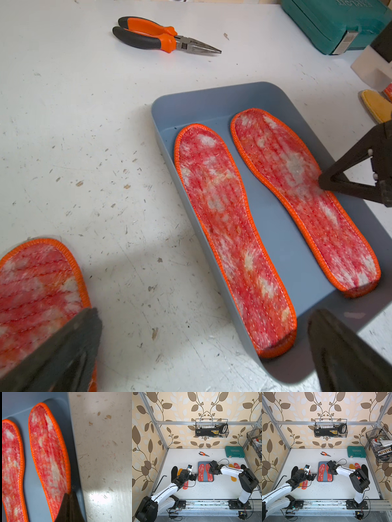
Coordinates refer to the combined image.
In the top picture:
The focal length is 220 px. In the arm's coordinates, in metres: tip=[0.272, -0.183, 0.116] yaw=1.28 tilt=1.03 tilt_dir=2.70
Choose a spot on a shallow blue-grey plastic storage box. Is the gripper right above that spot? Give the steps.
Shallow blue-grey plastic storage box: at (164, 112)
Where the gripper would land: (177, 326)
Offset right in the image: about -0.031 m
Offset up in the image: about 0.204 m
Image right, in the arm's axes = (cos(yaw), sin(yaw)) = (cos(1.28), sin(1.28)) = (0.287, 0.958)
Image up, in the arm's axes = (-sin(yaw), cos(yaw)) = (-0.958, 0.287)
Move = offset right * image right + offset up * image up = -0.031 * (0.287, 0.958) + 0.204 * (-0.958, 0.287) = (-0.204, 0.029) m
New position = tip + move = (0.272, -0.183) + (-0.204, 0.029) = (0.068, -0.154) m
Length of the move = sqrt((-0.204)^2 + 0.029^2) = 0.206 m
Lined up (within 0.02 m)? 0.206 >= 0.02, so no
